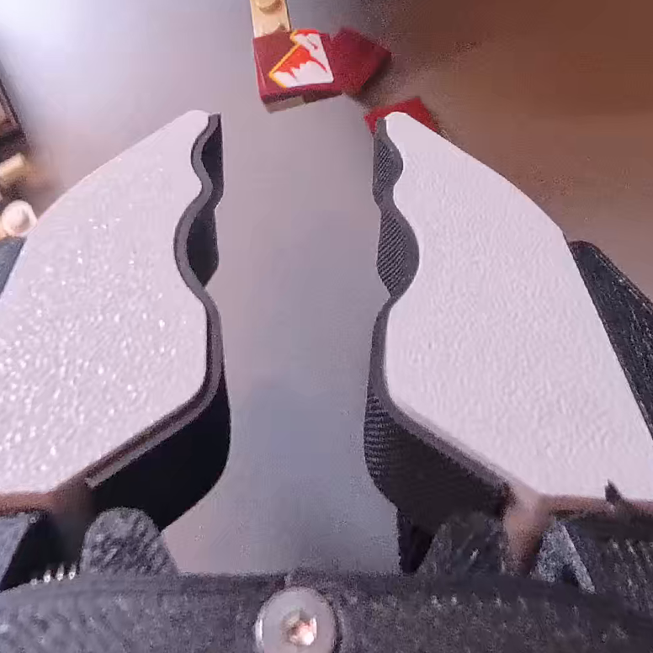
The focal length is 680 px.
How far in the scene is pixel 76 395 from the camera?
0.07 metres

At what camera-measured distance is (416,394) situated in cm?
7.7

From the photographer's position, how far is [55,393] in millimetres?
74

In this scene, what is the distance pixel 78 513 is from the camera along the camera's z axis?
68mm

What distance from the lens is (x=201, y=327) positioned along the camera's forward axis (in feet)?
0.27

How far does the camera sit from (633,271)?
0.544ft

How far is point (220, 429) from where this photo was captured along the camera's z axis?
8.0cm
